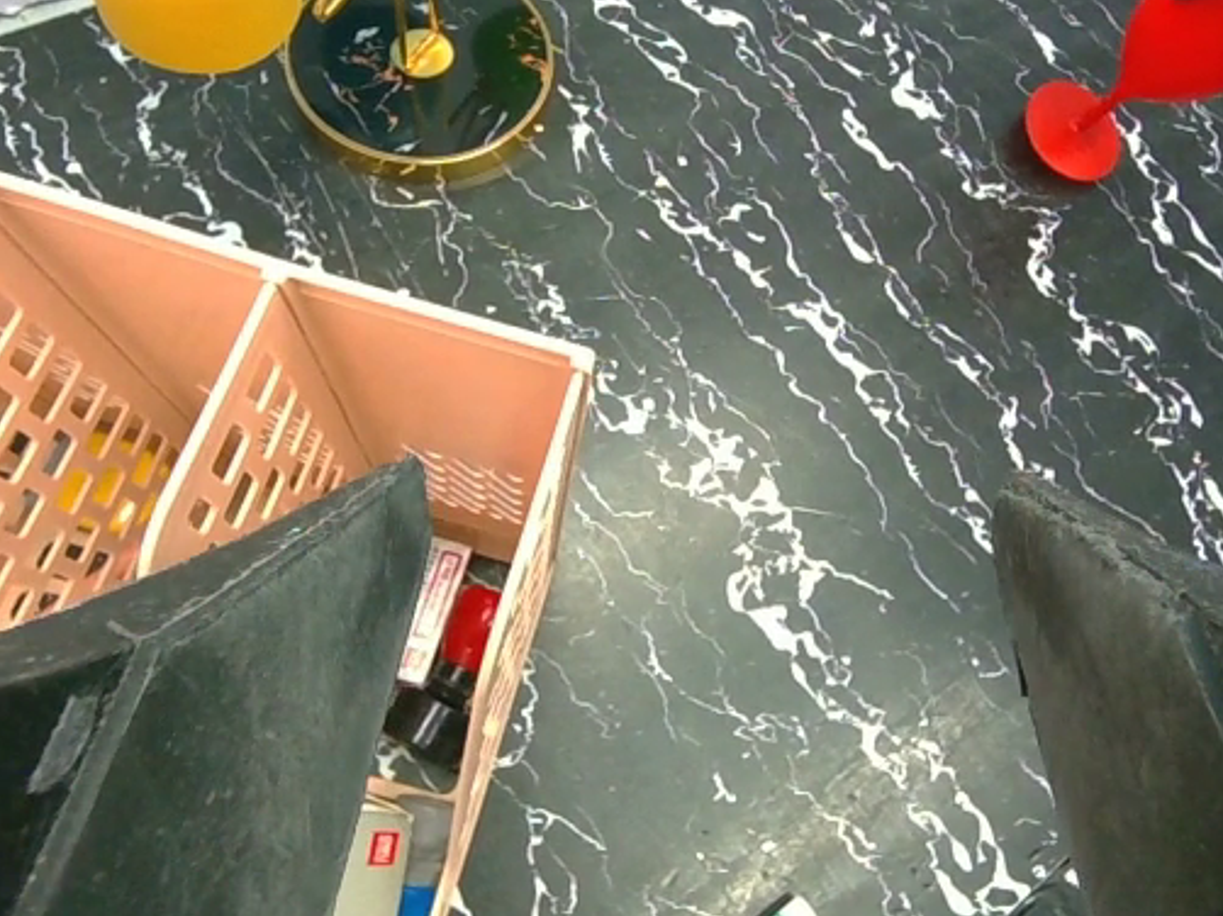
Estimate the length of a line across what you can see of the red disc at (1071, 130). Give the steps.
Actual size ≈ 7.5 cm
Endpoints: (1048, 84), (1096, 179)
Apparent size = sqrt((1096 - 1048)^2 + (179 - 84)^2) = 106 px
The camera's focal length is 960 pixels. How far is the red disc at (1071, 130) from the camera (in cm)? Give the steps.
Depth = focal length * actual size / apparent size = 960 * 7.5 / 106 = 67.9 cm
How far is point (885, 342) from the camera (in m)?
0.578
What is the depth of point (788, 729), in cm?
48.5
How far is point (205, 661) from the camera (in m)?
0.085
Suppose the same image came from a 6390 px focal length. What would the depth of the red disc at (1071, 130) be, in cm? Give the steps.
Depth = focal length * actual size / apparent size = 6390 * 7.5 / 106 = 452.1 cm
